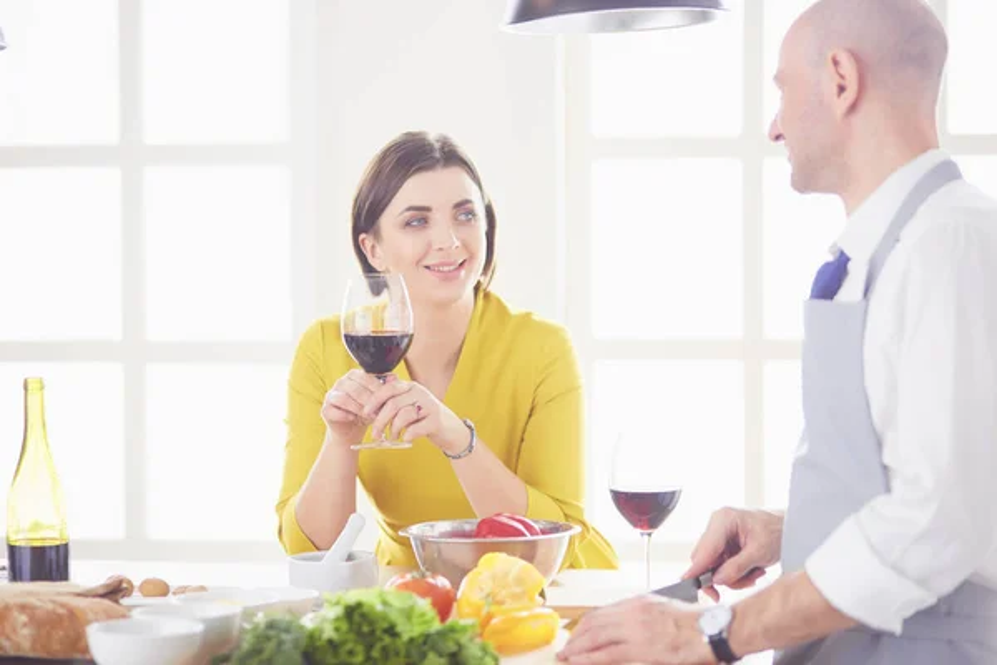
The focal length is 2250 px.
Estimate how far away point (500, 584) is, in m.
2.629
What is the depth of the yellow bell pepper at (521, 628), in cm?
257.4
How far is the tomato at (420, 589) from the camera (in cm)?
262.9
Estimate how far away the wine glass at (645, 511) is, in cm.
289.3
